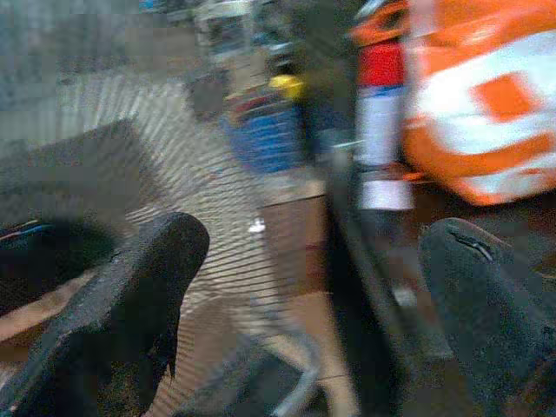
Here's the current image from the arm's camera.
From the lens, pixel (195,224) is about 9.9 cm away.
From pixel (527,76) to pixel (439,21) it is 11.9 cm.
The depth at pixel (397,15) is 45.9 cm.
